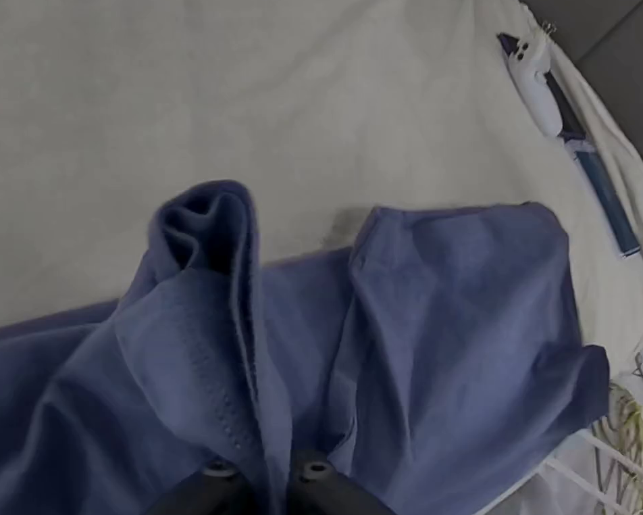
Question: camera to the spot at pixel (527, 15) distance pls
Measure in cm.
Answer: It's about 45.3 cm away.

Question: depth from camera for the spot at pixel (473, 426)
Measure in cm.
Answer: It's 18.4 cm away.

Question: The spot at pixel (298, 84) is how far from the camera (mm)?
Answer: Estimated at 235 mm.

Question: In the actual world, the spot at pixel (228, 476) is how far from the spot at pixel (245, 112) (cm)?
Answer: 19.0 cm or so.

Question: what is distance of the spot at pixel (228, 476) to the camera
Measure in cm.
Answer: Looks like 8.1 cm.

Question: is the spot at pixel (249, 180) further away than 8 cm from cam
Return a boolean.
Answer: true

